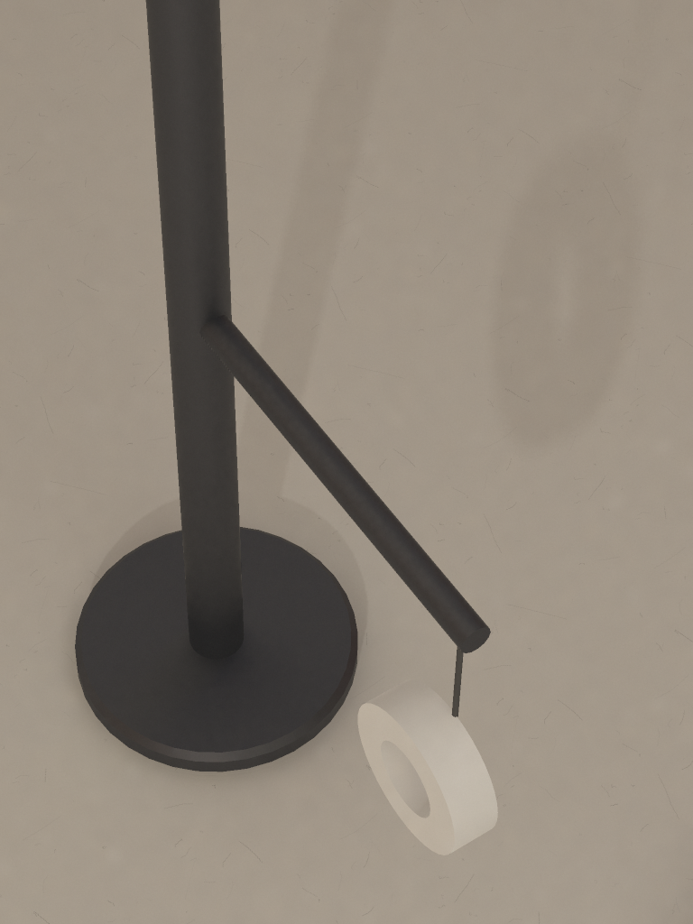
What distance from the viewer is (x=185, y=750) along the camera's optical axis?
1.13 metres

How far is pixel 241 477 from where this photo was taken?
4.060 feet

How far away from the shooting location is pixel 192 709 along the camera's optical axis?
3.755ft

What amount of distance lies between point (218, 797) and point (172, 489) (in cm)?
16.5

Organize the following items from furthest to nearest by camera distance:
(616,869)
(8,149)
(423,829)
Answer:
(8,149)
(616,869)
(423,829)

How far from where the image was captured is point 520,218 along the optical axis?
4.388ft

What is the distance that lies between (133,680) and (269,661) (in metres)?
0.06

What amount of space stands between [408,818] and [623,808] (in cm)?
17.3

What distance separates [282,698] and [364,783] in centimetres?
5.1

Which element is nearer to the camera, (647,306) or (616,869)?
(616,869)

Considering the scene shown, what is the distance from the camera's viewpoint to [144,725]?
3.739 ft

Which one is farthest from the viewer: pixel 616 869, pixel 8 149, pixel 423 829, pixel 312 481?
pixel 8 149

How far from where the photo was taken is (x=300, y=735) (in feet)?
3.74

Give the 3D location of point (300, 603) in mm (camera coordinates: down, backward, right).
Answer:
(63, -1178, -20)

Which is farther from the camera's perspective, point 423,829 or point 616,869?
point 616,869

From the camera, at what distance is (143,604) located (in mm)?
1177

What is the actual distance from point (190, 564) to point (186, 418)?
0.10 m

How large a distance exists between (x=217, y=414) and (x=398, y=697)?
139mm

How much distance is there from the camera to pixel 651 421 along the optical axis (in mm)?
1260

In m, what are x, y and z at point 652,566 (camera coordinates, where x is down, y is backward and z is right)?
(0.047, -1.209, 0.139)

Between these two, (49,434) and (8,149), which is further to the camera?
(8,149)

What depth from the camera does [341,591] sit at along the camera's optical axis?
118.4cm

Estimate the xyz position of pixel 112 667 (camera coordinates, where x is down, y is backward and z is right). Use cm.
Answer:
(8.9, -115.7, -10.2)
